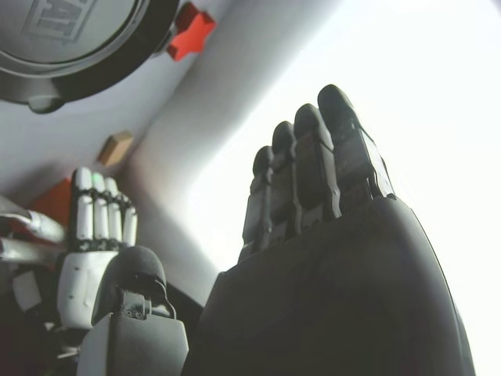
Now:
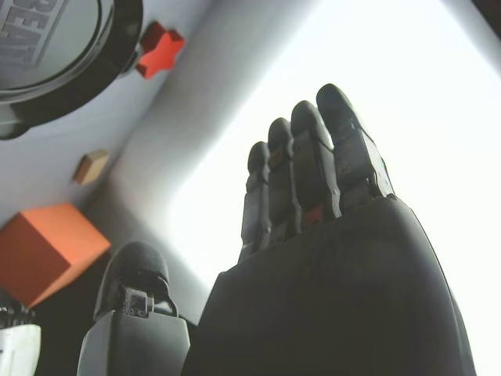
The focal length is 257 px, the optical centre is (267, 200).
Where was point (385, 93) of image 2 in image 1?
[416, 84]
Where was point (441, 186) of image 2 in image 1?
[467, 183]
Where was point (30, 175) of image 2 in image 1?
[59, 151]
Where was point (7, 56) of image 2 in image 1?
[49, 28]
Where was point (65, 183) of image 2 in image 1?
[90, 163]
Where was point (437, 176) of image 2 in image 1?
[464, 172]
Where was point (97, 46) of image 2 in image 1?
[133, 24]
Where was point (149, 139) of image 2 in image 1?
[173, 123]
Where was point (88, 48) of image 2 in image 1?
[125, 26]
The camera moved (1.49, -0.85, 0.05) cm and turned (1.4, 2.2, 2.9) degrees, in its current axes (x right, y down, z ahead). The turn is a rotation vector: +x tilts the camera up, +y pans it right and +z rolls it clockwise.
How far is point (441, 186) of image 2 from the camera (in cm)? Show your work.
Same point in image 1: (467, 183)
Lens distortion: small
Corrected for the turn = (467, 183) rotated by (-1.4, -2.2, -2.9) degrees = (450, 180)
Parallax in x = 450 - 441 = 9 px, too small to triangulate
Depth ≈ 34.9 cm
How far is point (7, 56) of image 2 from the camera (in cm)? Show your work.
Same point in image 1: (49, 28)
Lens distortion: too large to triangulate
Depth ≈ 17.0 cm
